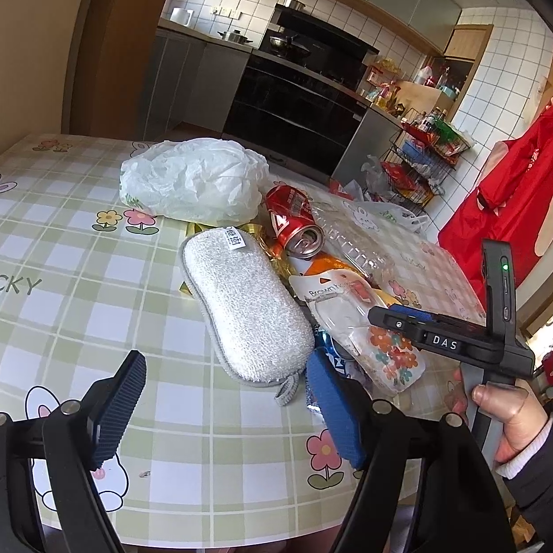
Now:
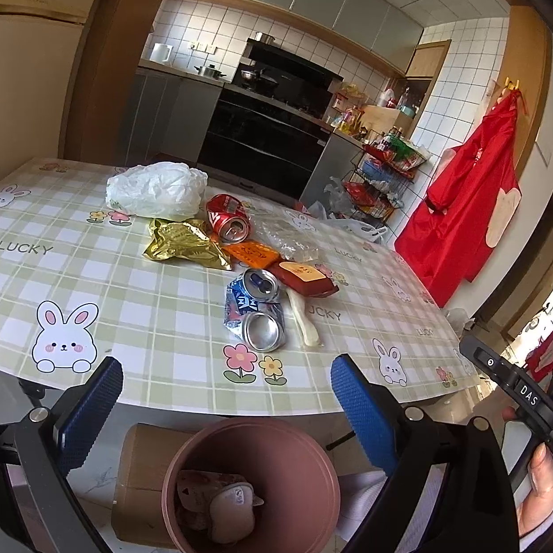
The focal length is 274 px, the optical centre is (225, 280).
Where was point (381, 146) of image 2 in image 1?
[423, 127]
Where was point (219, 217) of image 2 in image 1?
[288, 223]
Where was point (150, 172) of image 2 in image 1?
[185, 154]
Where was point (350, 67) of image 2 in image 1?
[384, 40]
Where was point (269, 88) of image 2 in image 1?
[301, 57]
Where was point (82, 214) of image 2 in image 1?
[85, 217]
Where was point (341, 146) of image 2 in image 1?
[377, 123]
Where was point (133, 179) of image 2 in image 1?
[160, 164]
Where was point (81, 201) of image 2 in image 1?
[85, 194]
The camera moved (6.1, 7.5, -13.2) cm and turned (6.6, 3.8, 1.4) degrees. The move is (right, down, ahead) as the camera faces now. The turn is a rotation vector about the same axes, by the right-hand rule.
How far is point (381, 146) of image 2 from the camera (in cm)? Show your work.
Same point in image 1: (423, 127)
Lens distortion: too large to triangulate
Depth by eye ≈ 140.0 cm
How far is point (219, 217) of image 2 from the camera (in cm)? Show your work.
Same point in image 1: (288, 223)
Lens distortion: small
With the camera's turn undone = (288, 223) rotated by (-6.6, -3.8, -1.4) degrees = (267, 255)
Disparity in x = 267 - 219 = 48 px
Pixels from centre = 267 - 225 = 42 px
Depth = (focal length · move right - pixels from centre · move ahead) / disparity = (274 · 6.1 - 42 · (-13.2)) / 48 = (1671.4 - (-554.4)) / 48 = 2225.8 / 48 = 46.4 cm
